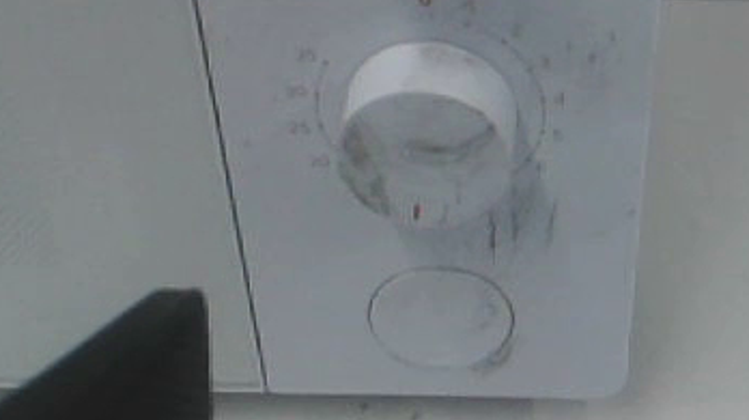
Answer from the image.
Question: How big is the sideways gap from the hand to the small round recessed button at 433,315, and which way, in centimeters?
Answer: 2.2 cm left, approximately.

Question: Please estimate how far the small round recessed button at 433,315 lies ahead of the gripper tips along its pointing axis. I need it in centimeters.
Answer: Looks like 12.3 cm.

